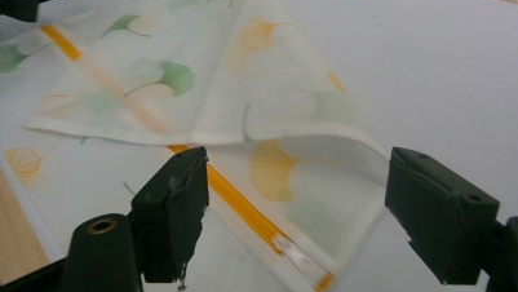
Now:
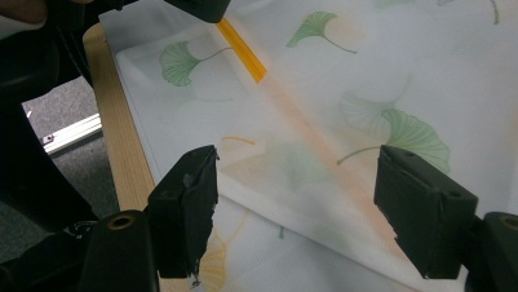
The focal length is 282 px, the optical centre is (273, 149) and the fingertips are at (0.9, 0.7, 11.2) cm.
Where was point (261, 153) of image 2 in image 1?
[72, 101]
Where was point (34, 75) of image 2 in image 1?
out of view
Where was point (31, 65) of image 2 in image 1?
out of view
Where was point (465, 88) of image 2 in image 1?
[214, 44]
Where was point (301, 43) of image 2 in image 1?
[110, 34]
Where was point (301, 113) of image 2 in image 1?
[104, 74]
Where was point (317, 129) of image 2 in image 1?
[114, 81]
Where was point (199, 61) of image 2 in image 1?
[27, 56]
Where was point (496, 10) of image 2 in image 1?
[231, 1]
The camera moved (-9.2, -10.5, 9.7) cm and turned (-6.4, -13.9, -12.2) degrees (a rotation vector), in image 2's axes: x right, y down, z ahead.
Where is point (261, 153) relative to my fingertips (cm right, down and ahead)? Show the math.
Same point in image 1: (72, 101)
Lens distortion: small
Corrected for the turn = (72, 101) rotated by (6.4, 13.9, 12.2) degrees = (172, 45)
Disparity in y = 45 - 153 = -108 px
Pixels from centre = 45 - 149 = -104 px
Depth = (focal length × move down - pixels from centre × move ahead) / disparity = (282 × (-10.5) - (-104) × 9.7) / (-108) = (-2961 - (-1008.8)) / (-108) = -1952.2 / (-108) = 18.1 cm
Right of the camera = (x - centre x) × depth / focal length = (261 - 273) × 18.1 / 282 = -0.8 cm
Down from the camera = (y - centre y) × depth / focal length = (153 - 149) × 18.1 / 282 = 0.3 cm
Offset = (right, down, depth) - fingertips = (-0.8, 0.3, 18.1) - (0.9, 0.7, 11.2) = (-1.7, -0.4, 6.9) cm
Between the fingers? no
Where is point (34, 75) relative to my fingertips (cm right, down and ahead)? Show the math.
Same point in image 1: out of view, so can't triangulate
Depth ≈ 22.0 cm
Right of the camera ≈ -18.9 cm
Down from the camera ≈ -5.8 cm
Offset = (right, down, depth) - fingertips = (-18.9, -5.8, 22.0) - (0.9, 0.7, 11.2) = (-19.8, -6.5, 10.8) cm
Between the fingers? no
